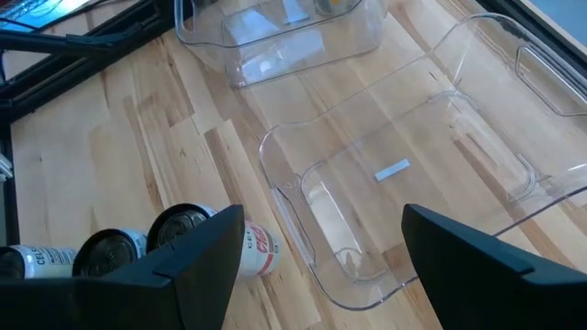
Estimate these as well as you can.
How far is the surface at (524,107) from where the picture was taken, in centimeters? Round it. 33cm.
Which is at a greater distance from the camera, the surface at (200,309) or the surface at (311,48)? The surface at (311,48).
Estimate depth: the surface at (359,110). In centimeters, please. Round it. 38cm.
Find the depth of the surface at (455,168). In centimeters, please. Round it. 33cm.
